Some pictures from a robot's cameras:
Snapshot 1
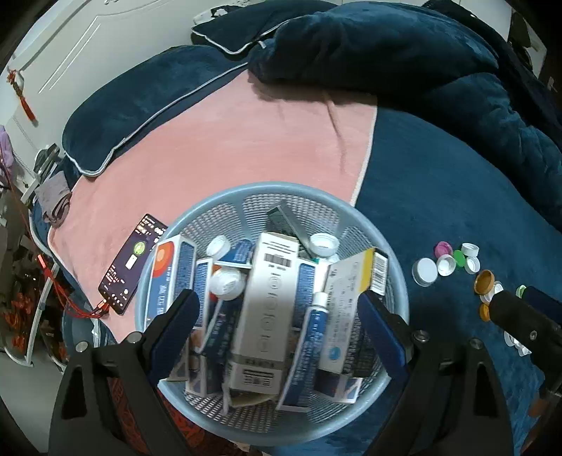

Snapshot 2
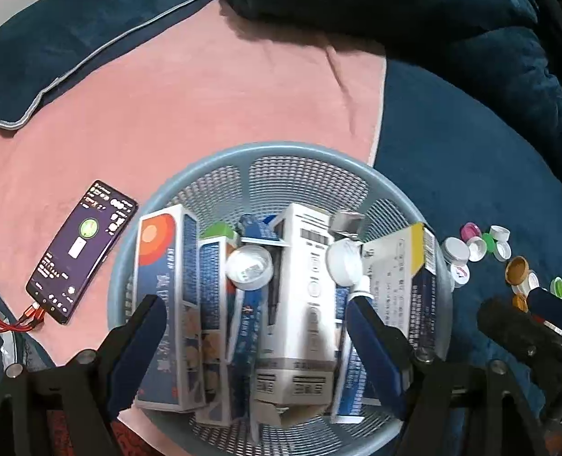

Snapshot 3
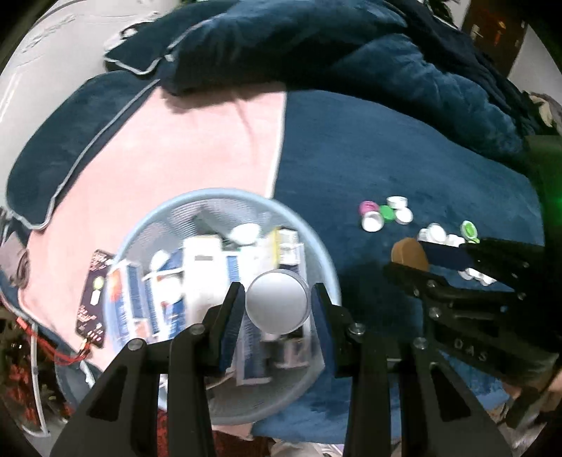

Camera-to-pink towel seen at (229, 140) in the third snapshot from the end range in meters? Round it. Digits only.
0.39
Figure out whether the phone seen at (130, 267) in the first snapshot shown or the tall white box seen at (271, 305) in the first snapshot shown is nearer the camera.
tall white box
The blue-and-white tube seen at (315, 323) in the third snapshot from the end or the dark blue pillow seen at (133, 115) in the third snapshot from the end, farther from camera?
dark blue pillow
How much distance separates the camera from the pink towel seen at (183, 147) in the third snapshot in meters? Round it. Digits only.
0.39
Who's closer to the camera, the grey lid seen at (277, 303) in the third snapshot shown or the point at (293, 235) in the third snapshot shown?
grey lid seen at (277, 303) in the third snapshot shown
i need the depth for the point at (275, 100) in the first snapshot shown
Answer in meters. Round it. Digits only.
0.47
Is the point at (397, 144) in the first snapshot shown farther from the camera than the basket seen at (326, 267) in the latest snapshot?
Yes.
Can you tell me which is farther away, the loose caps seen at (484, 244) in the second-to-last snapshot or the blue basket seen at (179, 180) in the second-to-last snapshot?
loose caps
